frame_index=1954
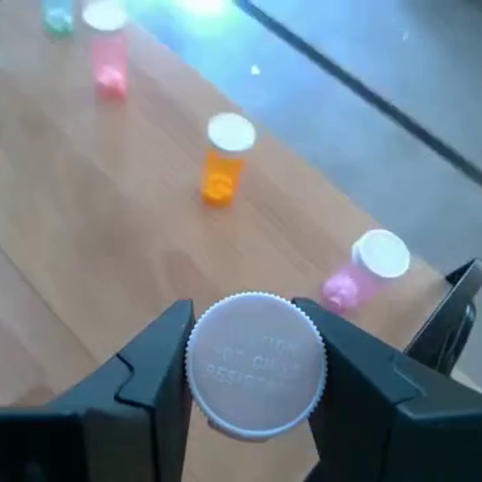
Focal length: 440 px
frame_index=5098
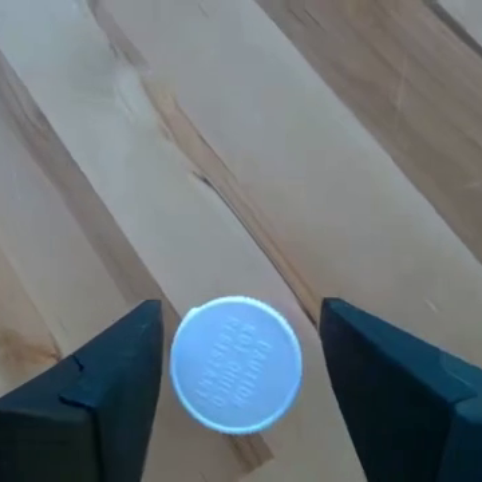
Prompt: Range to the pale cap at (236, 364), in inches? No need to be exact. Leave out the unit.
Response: 3

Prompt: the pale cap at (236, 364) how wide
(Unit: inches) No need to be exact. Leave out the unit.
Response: 1

